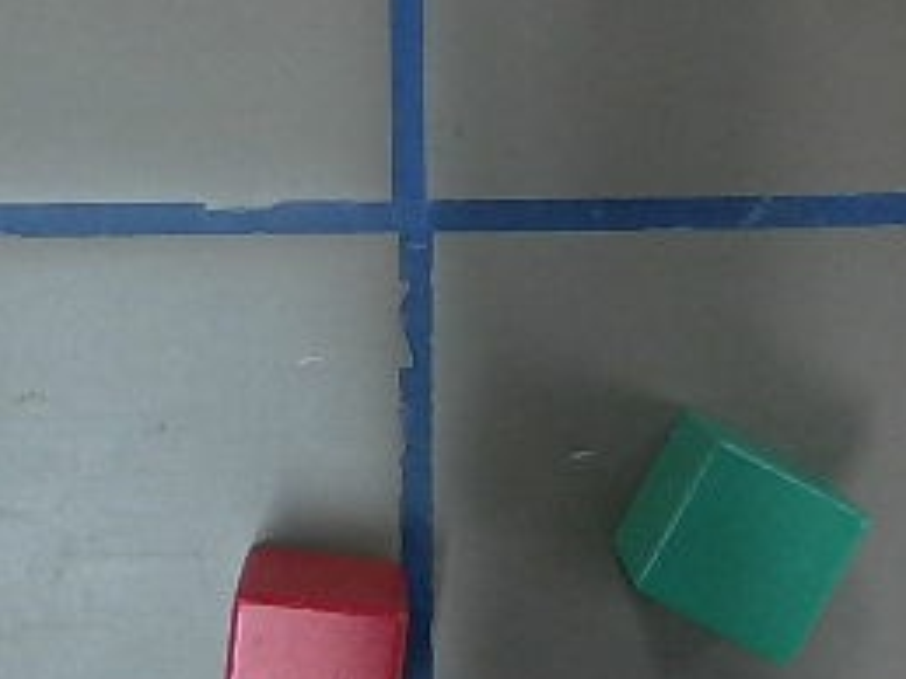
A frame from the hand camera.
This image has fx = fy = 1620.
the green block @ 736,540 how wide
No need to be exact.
Roughly 6cm.
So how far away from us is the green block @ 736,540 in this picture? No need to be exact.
Roughly 45cm from the viewpoint.
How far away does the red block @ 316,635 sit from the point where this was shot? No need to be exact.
Estimated at 45cm.
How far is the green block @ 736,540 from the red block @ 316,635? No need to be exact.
Around 12cm.
